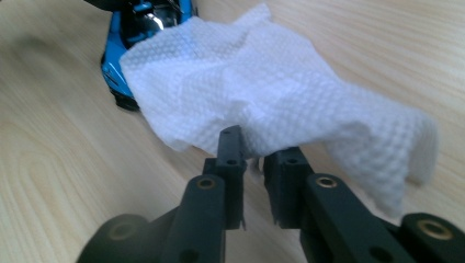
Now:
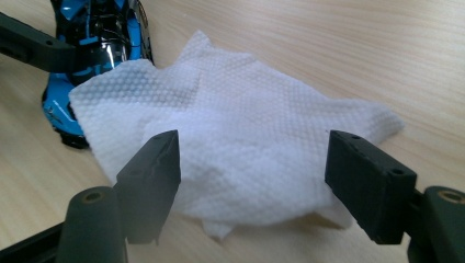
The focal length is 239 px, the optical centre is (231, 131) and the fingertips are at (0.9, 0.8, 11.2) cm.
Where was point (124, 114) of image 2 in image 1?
[166, 74]
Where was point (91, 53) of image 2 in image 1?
[144, 19]
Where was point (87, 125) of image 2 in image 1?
[134, 87]
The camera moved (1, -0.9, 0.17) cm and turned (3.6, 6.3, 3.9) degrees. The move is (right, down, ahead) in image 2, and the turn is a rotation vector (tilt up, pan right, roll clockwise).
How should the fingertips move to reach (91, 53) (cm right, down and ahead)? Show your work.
Same point in image 1: (144, 19)
Lens distortion: small
Corrected for the turn = (144, 19) rotated by (-3.6, -6.3, -3.9) degrees = (108, 39)
Shift in x = 108 − 91 = 17 px
Pixels from centre = 108 − 231 = -123 px
Depth = (focal length × move right − pixels from centre × move ahead) ÷ shift = (239 × 1 − (-123) × 0.17) ÷ 17 = (239 − (-20.91)) ÷ 17 = 259.91 ÷ 17 = 15.3 cm
Right of the camera ≈ -9.1 cm
Down from the camera ≈ -5.1 cm
From the fingertips = (right, down, depth) − fingertips = (-9.1, -5.1, 15.3) − (0.9, 0.8, 11.2) = (-10.0, -5.9, 4.1) cm
Between the fingers? no
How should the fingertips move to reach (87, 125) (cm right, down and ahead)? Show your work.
Same point in image 1: (134, 87)
Lens distortion: small
Corrected for the turn = (134, 87) rotated by (-3.6, -6.3, -3.9) degrees = (100, 108)
Shift in y = 108 − 125 = -17 px
Pixels from centre = 108 − 131 = -23 px
Depth = (focal length × move down − pixels from centre × move ahead) ÷ shift = (239 × (-0.9) − (-23) × 0.17) ÷ (-17) = (-215.1 − (-3.91)) ÷ (-17) = -211.19 ÷ (-17) = 12.4 cm
Right of the camera = (x − centre x) × depth ÷ focal length = (87 − 231) × 12.4 ÷ 239 = -7.5 cm
Down from the camera = (y − centre y) × depth ÷ focal length = (125 − 131) × 12.4 ÷ 239 = -0.3 cm
From the fingertips = (right, down, depth) − fingertips = (-7.5, -0.3, 12.4) − (0.9, 0.8, 11.2) = (-8.4, -1.1, 1.2) cm
Between the fingers? no
